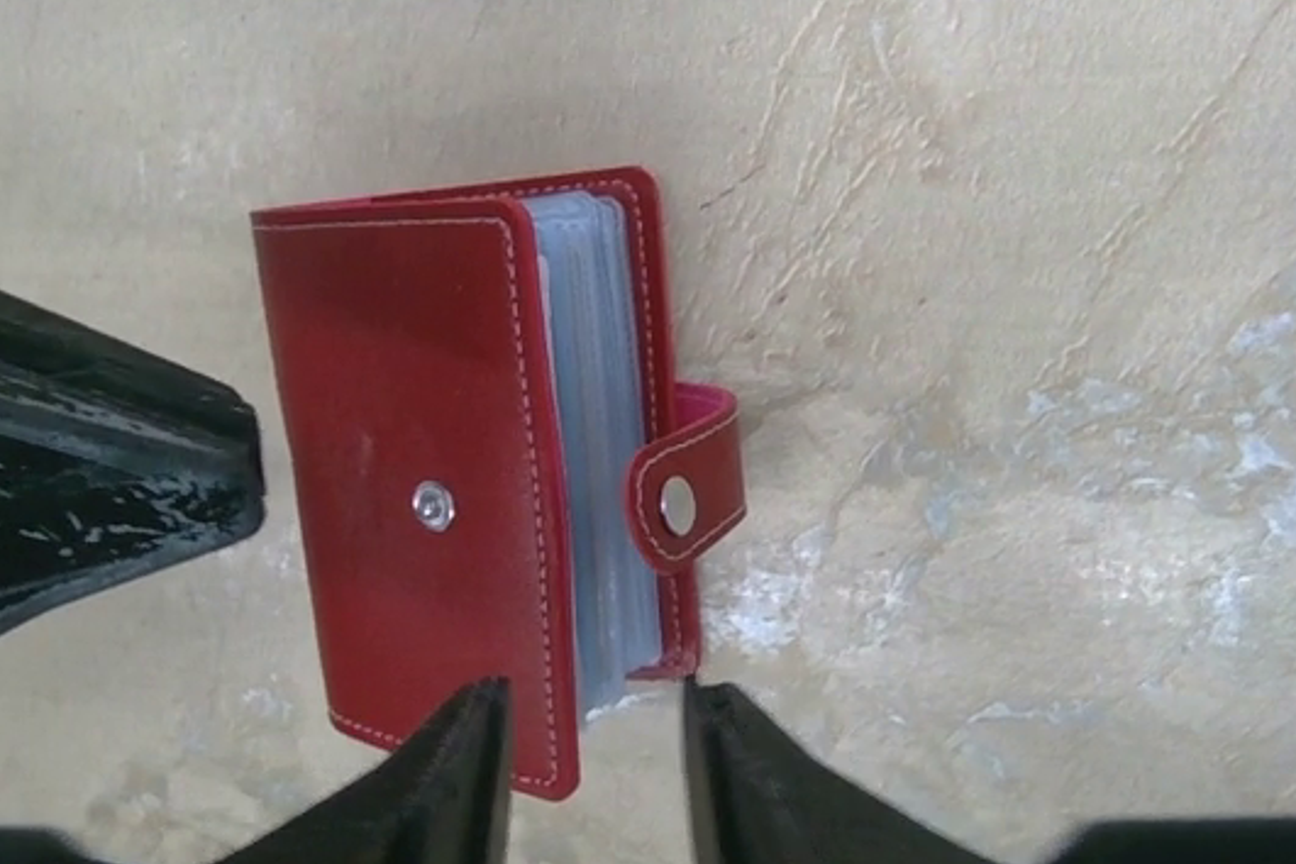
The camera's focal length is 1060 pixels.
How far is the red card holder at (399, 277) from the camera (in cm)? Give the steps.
True span ≈ 10.4 cm
Edges: (473, 187), (569, 792)
Span in pixels = √((569 − 473)² + (792 − 187)²) = 613 px
Depth = focal length × true span ÷ span in pixels = 1060 × 10.4 ÷ 613 = 18.0 cm
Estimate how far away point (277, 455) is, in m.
0.234
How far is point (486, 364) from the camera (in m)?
0.172
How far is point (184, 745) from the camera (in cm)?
26.1
